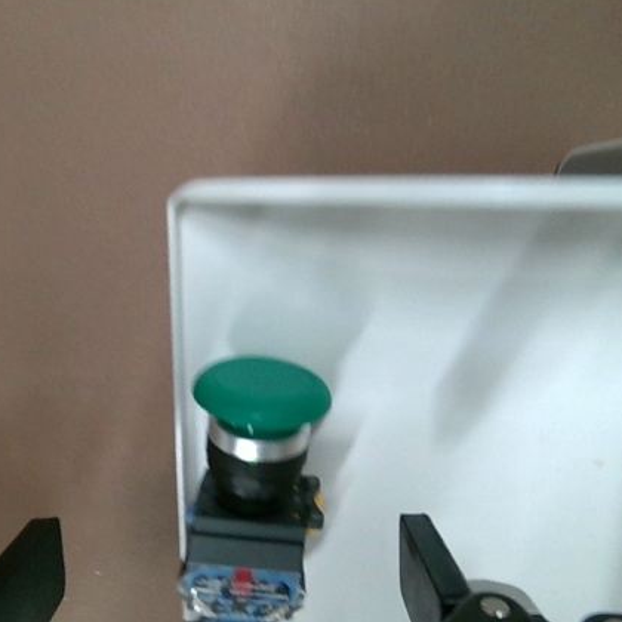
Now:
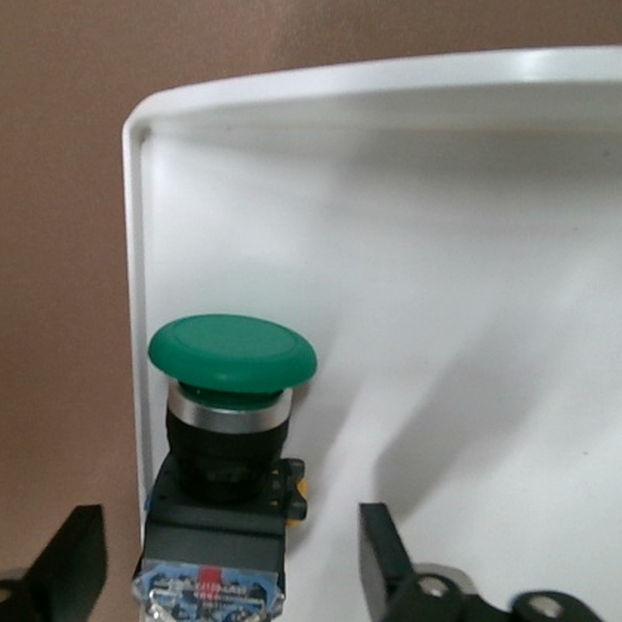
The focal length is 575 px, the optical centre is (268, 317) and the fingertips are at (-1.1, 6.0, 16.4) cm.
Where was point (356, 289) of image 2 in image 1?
[363, 331]
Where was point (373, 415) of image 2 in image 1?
[378, 438]
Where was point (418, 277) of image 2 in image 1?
[415, 321]
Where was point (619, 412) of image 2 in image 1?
[587, 434]
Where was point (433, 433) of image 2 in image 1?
[429, 453]
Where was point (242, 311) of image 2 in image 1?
[265, 352]
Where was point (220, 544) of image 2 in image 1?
[251, 549]
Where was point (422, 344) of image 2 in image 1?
[420, 377]
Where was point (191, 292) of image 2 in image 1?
[224, 337]
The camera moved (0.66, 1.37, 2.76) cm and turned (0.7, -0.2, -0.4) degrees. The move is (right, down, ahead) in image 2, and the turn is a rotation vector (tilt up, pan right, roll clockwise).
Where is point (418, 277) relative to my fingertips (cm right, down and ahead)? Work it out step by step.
Same point in image 1: (415, 321)
Lens distortion: small
Without the rotation = (415, 321) rotated by (-0.7, 0.2, 0.4) degrees = (417, 329)
Shift in y = 329 - 277 = 52 px
Pixels from centre = 329 - 317 = 12 px
Depth = (focal length * move down - pixels from centre * move ahead) / shift = (575 * 1.37 - 12 * 2.76) / 52 = (787.75 - 33.12) / 52 = 754.63 / 52 = 14.5 cm
Right of the camera = (x - centre x) * depth / focal length = (418 - 268) * 14.5 / 575 = 3.8 cm
Down from the camera = (y - centre y) * depth / focal length = (277 - 317) * 14.5 / 575 = -1.0 cm
From the fingertips = (right, down, depth) - fingertips = (3.8, -1.0, 14.5) - (-1.1, 6.0, 16.4) = (4.9, -7.0, -1.9) cm
Between the fingers? no
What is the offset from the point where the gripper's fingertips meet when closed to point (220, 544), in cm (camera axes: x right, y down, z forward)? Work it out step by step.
Same point in image 1: (251, 549)
Lens distortion: small
Without the rotation = (251, 549) rotated by (-0.7, 0.2, 0.4) degrees = (251, 557)
Shift in x = 251 - 220 = 31 px
Pixels from centre = 251 - 268 = -17 px
Depth = (focal length * move right - pixels from centre * move ahead) / shift = (575 * 0.66 - (-17) * 2.76) / 31 = (379.5 - (-46.92)) / 31 = 426.42 / 31 = 13.8 cm
Right of the camera = (x - centre x) * depth / focal length = (220 - 268) * 13.8 / 575 = -1.2 cm
Down from the camera = (y - centre y) * depth / focal length = (544 - 317) * 13.8 / 575 = 5.4 cm
From the fingertips = (right, down, depth) - fingertips = (-1.2, 5.4, 13.8) - (-1.1, 6.0, 16.4) = (-0.1, -0.6, -2.6) cm
Between the fingers? maybe
